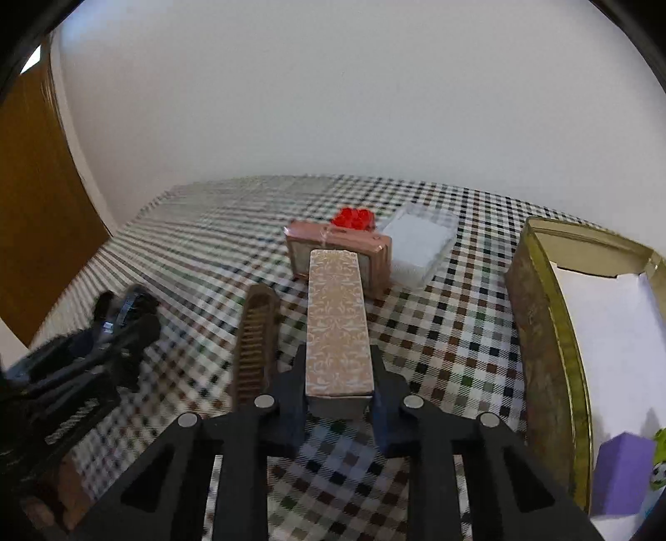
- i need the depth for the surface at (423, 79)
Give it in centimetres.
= 19.8
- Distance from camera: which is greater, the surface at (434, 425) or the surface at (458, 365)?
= surface at (458, 365)
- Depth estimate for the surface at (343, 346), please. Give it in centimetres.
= 9.1
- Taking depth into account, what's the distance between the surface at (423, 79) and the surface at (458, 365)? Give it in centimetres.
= 27.5
